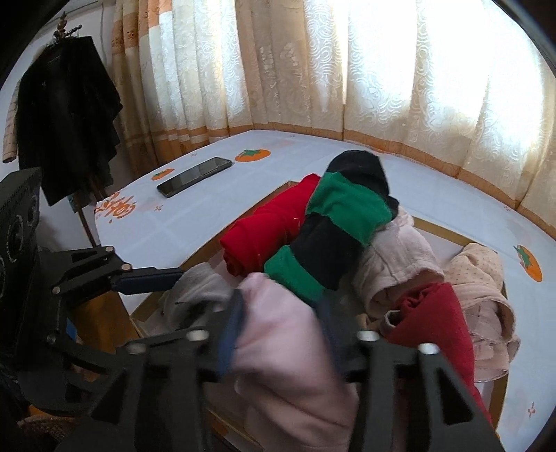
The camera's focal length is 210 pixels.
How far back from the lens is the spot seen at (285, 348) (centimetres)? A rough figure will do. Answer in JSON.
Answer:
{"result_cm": 8}
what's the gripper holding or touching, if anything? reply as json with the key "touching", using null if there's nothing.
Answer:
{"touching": "pale pink cloth"}
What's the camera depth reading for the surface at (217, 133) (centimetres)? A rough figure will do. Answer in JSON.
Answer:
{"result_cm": 67}
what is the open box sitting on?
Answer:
it's on a table with a pale covering that has orange leaf or pumpkin-like prints.
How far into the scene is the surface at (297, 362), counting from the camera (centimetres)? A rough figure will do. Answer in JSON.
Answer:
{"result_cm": 8}
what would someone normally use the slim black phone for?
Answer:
it's normally used for making calls and sending messages.
